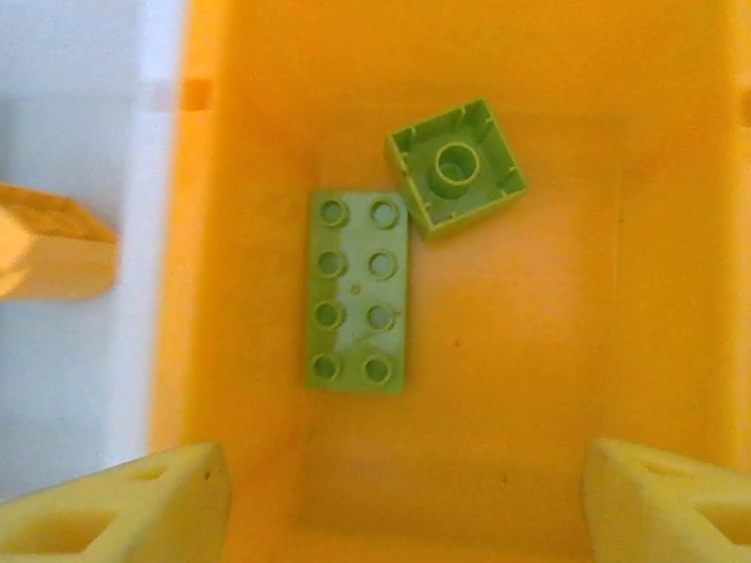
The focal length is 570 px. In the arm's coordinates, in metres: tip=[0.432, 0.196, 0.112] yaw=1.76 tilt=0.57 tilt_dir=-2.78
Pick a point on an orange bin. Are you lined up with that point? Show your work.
Orange bin: at (750, 196)
Where the gripper would land: (435, 392)
Error right in the picture ≈ 0.064 m
Error up in the picture ≈ 0.046 m
Picture right, in the arm's axes = (cos(yaw), sin(yaw)) = (cos(1.76), sin(1.76)) = (-0.188, 0.982)
Picture up, in the arm's axes = (-sin(yaw), cos(yaw)) = (-0.982, -0.188)
Move = error right · picture right + error up · picture up = 0.064 · (-0.188, 0.982) + 0.046 · (-0.982, -0.188) = (-0.057, 0.054) m
Goal = tip + move = (0.432, 0.196) + (-0.057, 0.054) = (0.375, 0.250) m
Distance to move = √((-0.057)² + 0.054²) = 0.079 m
Lined up (within 0.02 m)? 0.079 ≥ 0.02, so no
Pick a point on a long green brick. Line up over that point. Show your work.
Long green brick: at (355, 286)
Where the gripper would land: (435, 392)
Error right in the picture ≈ -0.024 m
Error up in the picture ≈ 0.034 m
Picture right, in the arm's axes = (cos(yaw), sin(yaw)) = (cos(1.76), sin(1.76)) = (-0.188, 0.982)
Picture up, in the arm's axes = (-sin(yaw), cos(yaw)) = (-0.982, -0.188)
Move = error right · picture right + error up · picture up = -0.024 · (-0.188, 0.982) + 0.034 · (-0.982, -0.188) = (-0.029, -0.030) m
Goal = tip + move = (0.432, 0.196) + (-0.029, -0.030) = (0.403, 0.166) m
Distance to move = √((-0.029)² + (-0.030)²) = 0.042 m
Already lined up (within 0.02 m)? 0.042 ≥ 0.02, so no
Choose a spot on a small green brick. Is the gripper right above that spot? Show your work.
Small green brick: at (456, 167)
Where the gripper would land: (435, 392)
Error right in the picture ≈ 0.009 m
Error up in the picture ≈ 0.069 m
Picture right, in the arm's axes = (cos(yaw), sin(yaw)) = (cos(1.76), sin(1.76)) = (-0.188, 0.982)
Picture up, in the arm's axes = (-sin(yaw), cos(yaw)) = (-0.982, -0.188)
Move = error right · picture right + error up · picture up = 0.009 · (-0.188, 0.982) + 0.069 · (-0.982, -0.188) = (-0.069, -0.004) m
Goal = tip + move = (0.432, 0.196) + (-0.069, -0.004) = (0.363, 0.192) m
Distance to move = √((-0.069)² + (-0.004)²) = 0.069 m
Lined up (within 0.02 m)? 0.069 ≥ 0.02, so no
